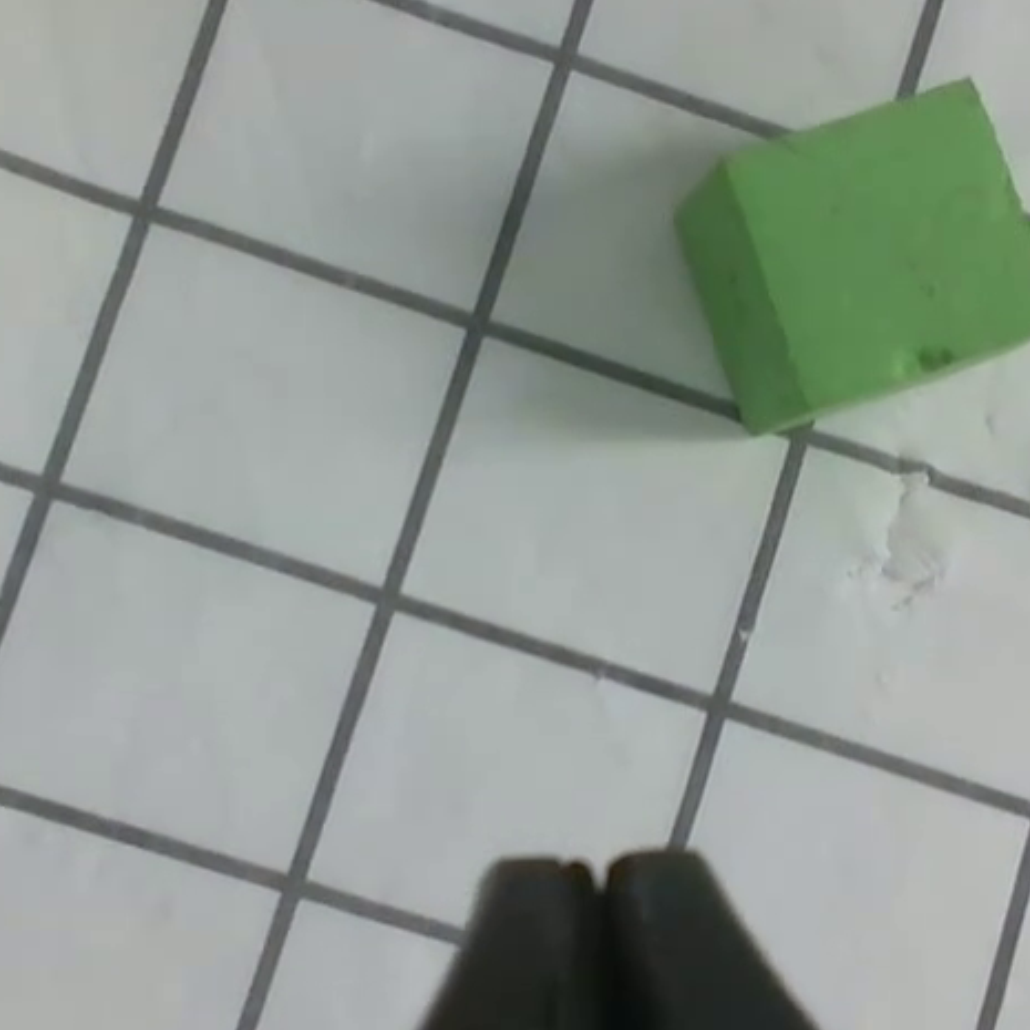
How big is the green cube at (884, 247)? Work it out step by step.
Physical span ≈ 4.6 cm
Endpoints: (700, 312), (1019, 200)
Span in the image = √((1019 − 700)² + (312 − 200)²) = 338 px
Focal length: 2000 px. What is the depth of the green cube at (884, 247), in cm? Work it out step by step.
Distance from the camera = focal length × physical span / span in the image = 2000 × 4.6 / 338 = 27.2 cm
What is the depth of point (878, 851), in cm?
28.3
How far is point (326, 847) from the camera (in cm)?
27.4
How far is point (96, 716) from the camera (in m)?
0.272
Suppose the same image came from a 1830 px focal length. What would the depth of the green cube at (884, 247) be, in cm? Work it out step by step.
Distance from the camera = focal length × physical span / span in the image = 1830 × 4.6 / 338 = 24.9 cm
